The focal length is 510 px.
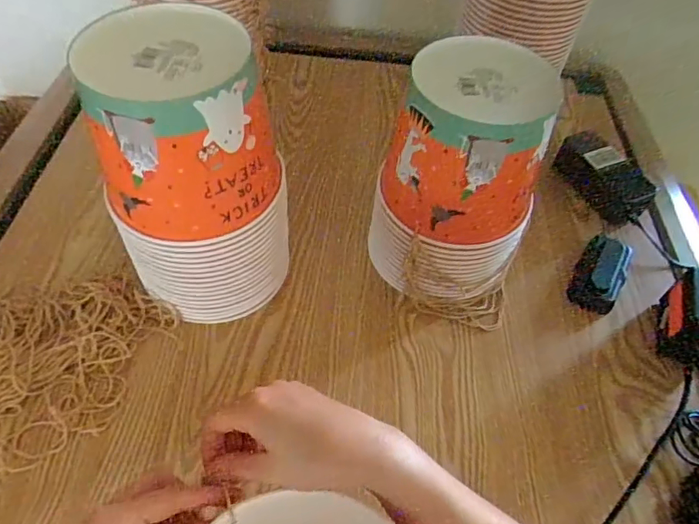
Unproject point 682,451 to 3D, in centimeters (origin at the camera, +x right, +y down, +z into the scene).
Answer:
(31.3, 17.8, 47.4)

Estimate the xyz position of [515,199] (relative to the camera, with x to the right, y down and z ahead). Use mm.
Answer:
(154, -58, 471)

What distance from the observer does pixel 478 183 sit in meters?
0.44

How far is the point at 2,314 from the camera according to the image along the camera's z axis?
50.5cm

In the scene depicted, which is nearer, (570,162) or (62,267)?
(62,267)

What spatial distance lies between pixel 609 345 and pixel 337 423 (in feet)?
1.22

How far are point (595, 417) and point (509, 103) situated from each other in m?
0.32

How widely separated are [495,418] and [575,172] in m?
0.36

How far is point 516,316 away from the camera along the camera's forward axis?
0.56 m

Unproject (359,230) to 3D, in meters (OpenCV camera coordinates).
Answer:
(0.013, -0.039, 0.628)

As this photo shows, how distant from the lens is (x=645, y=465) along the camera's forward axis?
1.517 ft

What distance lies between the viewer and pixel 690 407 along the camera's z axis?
0.50 m

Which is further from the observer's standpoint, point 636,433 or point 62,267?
point 62,267

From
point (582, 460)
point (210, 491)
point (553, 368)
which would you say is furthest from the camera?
point (553, 368)

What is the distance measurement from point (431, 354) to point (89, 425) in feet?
1.10

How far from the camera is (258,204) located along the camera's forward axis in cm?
44.9

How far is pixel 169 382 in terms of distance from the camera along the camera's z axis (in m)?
0.49

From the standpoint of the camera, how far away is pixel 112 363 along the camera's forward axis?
0.50 meters

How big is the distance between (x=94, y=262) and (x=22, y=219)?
0.11 metres

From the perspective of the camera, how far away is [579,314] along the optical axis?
0.58 metres

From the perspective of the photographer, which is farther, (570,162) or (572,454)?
(570,162)

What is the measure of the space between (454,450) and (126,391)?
0.32 metres

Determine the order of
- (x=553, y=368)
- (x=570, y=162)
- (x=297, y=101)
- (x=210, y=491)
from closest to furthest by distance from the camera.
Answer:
(x=210, y=491), (x=553, y=368), (x=570, y=162), (x=297, y=101)
